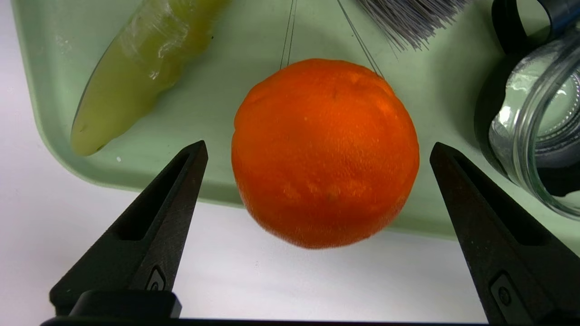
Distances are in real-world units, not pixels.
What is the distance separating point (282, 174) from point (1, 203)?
0.707ft

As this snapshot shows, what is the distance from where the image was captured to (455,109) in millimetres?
150

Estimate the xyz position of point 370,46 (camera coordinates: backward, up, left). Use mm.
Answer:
(-142, 57, -38)

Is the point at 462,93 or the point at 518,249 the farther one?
the point at 462,93

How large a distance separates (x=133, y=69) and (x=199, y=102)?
0.122 ft

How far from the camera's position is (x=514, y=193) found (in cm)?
16.4

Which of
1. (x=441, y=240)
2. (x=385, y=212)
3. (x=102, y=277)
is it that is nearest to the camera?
(x=102, y=277)

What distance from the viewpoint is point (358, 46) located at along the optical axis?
0.466 ft

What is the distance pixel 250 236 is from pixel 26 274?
0.176 m

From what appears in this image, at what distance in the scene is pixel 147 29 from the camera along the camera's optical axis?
0.118 m

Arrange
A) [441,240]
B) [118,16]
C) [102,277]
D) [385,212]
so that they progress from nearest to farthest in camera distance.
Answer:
[102,277] < [385,212] < [118,16] < [441,240]

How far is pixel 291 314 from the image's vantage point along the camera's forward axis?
21.1cm

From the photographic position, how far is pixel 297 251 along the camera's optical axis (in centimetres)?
19.0

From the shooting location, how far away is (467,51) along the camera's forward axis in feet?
0.457

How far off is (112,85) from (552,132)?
21.4 centimetres

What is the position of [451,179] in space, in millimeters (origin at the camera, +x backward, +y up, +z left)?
(-103, -5, -56)

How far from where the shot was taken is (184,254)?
198mm

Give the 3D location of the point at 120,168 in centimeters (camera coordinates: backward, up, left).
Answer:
(-17.4, -0.2, 10.2)

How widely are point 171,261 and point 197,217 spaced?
0.337ft

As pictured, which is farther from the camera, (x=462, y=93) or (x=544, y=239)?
(x=462, y=93)

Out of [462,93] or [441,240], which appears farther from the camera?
[441,240]

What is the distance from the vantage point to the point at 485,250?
8.2 centimetres

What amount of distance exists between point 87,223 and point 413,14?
22.2 centimetres
